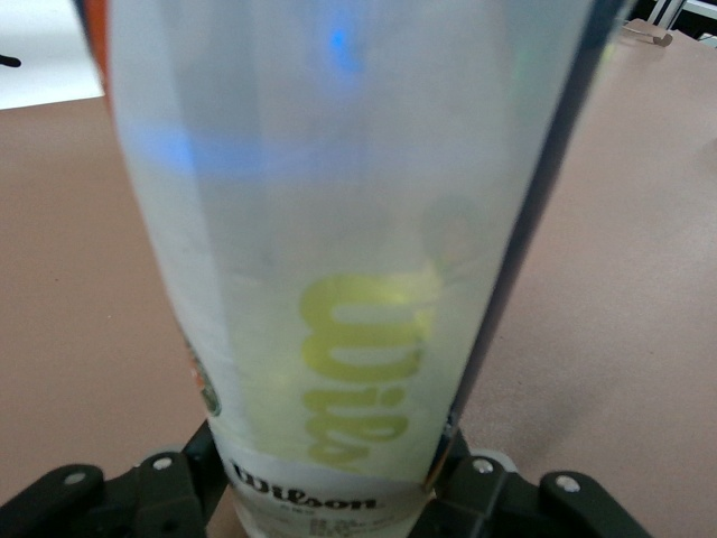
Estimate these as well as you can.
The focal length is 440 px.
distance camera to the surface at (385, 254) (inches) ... 2.5
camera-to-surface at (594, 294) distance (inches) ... 11.8
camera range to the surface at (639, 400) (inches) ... 9.4
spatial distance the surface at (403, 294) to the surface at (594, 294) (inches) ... 11.0
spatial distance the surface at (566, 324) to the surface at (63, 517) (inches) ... 10.5
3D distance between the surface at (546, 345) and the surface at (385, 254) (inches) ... 8.9
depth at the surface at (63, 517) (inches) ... 3.7
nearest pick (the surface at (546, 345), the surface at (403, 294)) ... surface at (403, 294)
